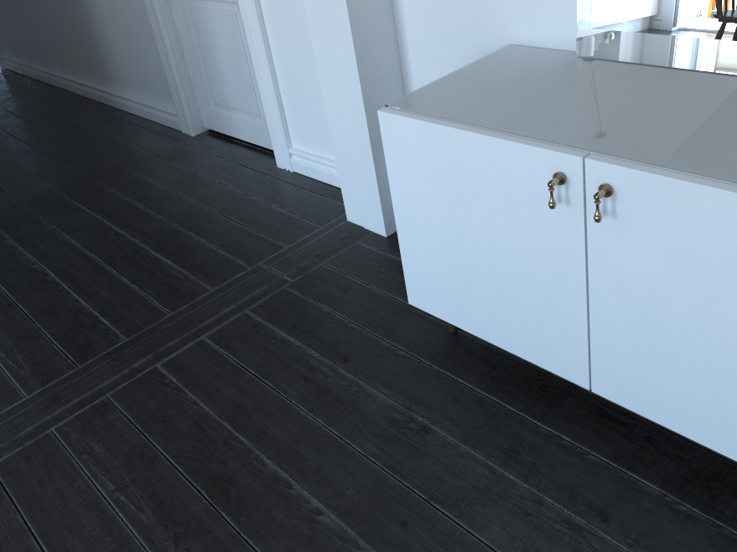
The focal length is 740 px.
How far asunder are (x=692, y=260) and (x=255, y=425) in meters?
1.20

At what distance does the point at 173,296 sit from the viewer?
8.72ft

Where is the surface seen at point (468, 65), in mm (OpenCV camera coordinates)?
(918, -1928, 6638)

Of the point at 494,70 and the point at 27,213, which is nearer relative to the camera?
the point at 27,213

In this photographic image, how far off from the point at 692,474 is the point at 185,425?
1282mm

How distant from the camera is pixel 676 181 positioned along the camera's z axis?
134 cm

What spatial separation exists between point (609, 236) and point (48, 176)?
10.6 feet

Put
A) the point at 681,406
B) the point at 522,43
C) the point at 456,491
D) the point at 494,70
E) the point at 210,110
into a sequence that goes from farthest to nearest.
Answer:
1. the point at 494,70
2. the point at 210,110
3. the point at 522,43
4. the point at 456,491
5. the point at 681,406

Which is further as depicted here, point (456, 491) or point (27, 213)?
point (27, 213)

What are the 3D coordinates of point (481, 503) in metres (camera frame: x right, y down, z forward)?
(0.25, 0.51, 1.73)

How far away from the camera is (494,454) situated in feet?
6.03

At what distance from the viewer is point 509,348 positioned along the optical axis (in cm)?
194

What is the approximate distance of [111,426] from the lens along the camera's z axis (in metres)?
2.13

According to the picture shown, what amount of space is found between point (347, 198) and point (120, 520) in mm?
1427

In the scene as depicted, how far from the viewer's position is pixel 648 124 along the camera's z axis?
7.85 meters

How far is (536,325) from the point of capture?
1.82 metres

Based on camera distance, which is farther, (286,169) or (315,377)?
(286,169)

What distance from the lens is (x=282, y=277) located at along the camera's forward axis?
104 inches

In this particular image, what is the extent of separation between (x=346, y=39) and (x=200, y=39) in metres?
1.51

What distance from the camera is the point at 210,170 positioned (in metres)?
3.57

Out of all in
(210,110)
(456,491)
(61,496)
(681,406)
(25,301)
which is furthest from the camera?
(210,110)

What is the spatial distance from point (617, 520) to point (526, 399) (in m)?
0.40

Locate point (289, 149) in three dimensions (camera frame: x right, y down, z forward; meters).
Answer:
(-0.36, -0.58, 3.33)
